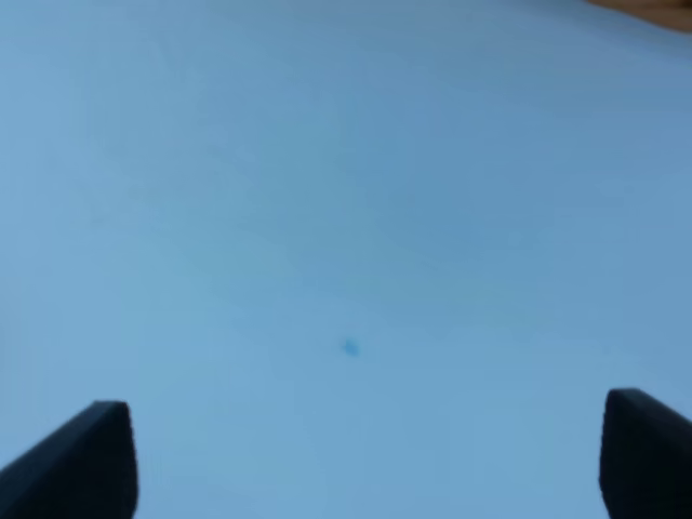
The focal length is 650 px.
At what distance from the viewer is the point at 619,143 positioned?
0.29m

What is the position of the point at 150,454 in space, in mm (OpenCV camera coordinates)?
(-92, 90, 312)

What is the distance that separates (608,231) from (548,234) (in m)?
0.03

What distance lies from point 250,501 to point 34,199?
172 millimetres

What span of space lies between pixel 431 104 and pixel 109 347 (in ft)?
0.61

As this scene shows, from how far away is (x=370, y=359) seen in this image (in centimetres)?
30.3

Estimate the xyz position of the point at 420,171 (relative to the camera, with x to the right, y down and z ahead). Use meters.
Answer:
(0.034, -0.042, 0.294)

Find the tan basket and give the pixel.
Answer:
(649, 8)

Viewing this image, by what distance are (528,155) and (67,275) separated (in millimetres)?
217

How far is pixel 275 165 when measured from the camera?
0.969 ft

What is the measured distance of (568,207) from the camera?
294mm

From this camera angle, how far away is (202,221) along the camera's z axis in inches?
11.77

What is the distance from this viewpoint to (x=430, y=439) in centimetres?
30.6

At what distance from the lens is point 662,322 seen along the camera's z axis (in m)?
0.30

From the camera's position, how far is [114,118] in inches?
11.61
